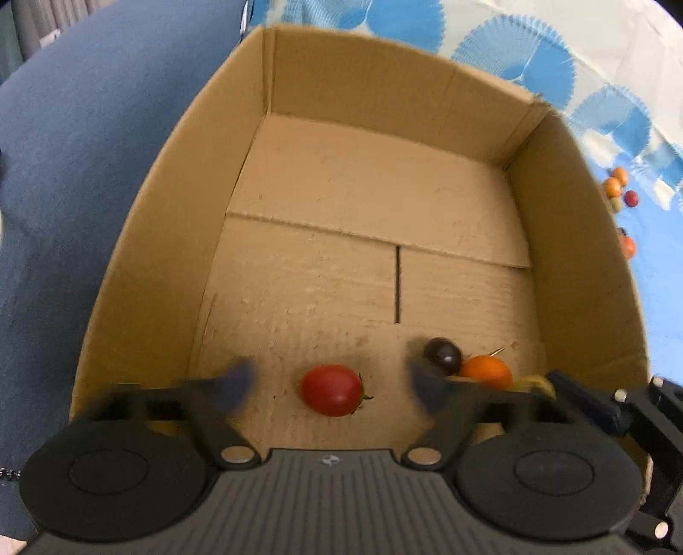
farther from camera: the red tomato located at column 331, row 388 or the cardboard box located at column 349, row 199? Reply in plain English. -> The cardboard box is more distant.
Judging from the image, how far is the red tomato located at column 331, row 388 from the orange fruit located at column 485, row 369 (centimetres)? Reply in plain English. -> They're about 9.3 centimeters apart.
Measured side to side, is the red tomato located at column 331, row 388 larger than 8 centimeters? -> no
